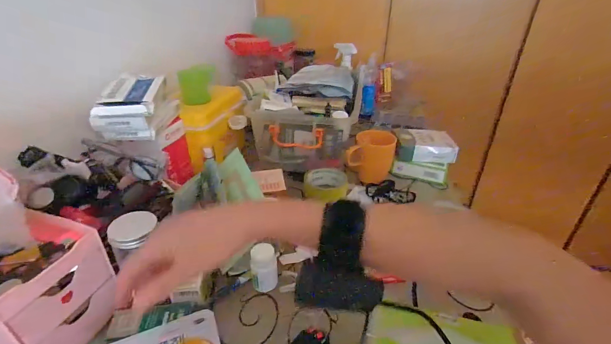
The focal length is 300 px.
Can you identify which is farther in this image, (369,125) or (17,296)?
(369,125)

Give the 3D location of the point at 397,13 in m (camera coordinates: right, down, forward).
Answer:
(0.350, -0.604, 1.156)

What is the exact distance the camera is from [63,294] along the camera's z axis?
13.07 inches

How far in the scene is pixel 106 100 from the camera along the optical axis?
46.4 cm

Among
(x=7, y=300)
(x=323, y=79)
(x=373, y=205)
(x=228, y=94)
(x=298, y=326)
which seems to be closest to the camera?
(x=7, y=300)

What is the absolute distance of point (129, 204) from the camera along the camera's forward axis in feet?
1.570

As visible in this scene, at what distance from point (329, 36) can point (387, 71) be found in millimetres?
377

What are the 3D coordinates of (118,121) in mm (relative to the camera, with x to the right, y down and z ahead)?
(-294, -80, 481)

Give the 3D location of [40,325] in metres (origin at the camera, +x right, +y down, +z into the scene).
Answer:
(-0.274, 0.159, 0.317)

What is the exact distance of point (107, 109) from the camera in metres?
0.466

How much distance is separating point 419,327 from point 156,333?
0.919 ft

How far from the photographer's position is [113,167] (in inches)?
19.64

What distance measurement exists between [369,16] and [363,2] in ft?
0.204

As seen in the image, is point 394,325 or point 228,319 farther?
point 228,319

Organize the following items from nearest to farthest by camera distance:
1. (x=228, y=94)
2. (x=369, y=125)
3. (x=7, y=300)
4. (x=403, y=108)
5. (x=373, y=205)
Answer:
(x=7, y=300)
(x=373, y=205)
(x=228, y=94)
(x=369, y=125)
(x=403, y=108)

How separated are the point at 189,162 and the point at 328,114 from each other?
308 millimetres

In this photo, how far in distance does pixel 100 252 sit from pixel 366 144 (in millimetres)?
515

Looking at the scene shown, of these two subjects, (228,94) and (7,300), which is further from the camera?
(228,94)

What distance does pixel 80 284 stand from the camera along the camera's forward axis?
0.350m

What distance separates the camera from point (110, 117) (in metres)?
0.475

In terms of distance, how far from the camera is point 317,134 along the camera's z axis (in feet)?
2.091

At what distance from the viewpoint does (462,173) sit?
930mm

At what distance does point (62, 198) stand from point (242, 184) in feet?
0.817
